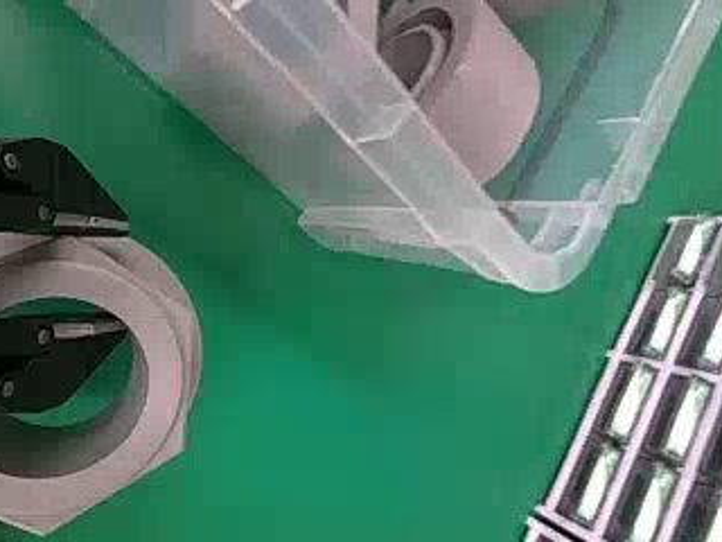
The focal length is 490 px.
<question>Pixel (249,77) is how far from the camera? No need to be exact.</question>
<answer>0.17 metres.</answer>
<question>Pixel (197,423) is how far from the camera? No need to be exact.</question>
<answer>0.25 metres.</answer>
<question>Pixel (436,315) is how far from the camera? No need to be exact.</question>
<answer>0.34 metres.</answer>
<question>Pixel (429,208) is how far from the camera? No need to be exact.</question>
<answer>0.15 metres.</answer>
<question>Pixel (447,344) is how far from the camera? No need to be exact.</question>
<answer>0.36 metres.</answer>
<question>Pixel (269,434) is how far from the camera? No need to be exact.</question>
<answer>0.28 metres.</answer>
